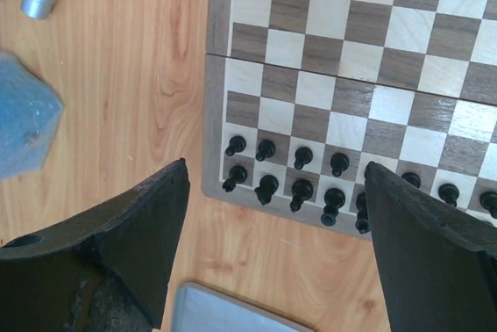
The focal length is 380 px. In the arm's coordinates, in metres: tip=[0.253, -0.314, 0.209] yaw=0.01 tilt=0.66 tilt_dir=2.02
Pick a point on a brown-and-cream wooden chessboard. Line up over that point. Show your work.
Brown-and-cream wooden chessboard: pixel (408, 63)
Going straight down, the gripper lands at: (344, 87)
Offset right in the image ≈ 0.047 m
Offset up in the image ≈ 0.022 m
Image right, in the arm's axes = (cos(yaw), sin(yaw)) = (cos(0.01), sin(0.01)) = (1.000, 0.010)
Image up, in the arm's axes = (-sin(yaw), cos(yaw)) = (-0.010, 1.000)
Move = offset right × image right + offset up × image up = 0.047 × (1.000, 0.010) + 0.022 × (-0.010, 1.000) = (0.047, 0.022) m
Goal = tip + move = (0.253, -0.314) + (0.047, 0.022) = (0.300, -0.292) m
Length of the move = √(0.047² + 0.022²) = 0.052 m
Lined up already (within 0.02 m)? 0.052 ≥ 0.02, so no
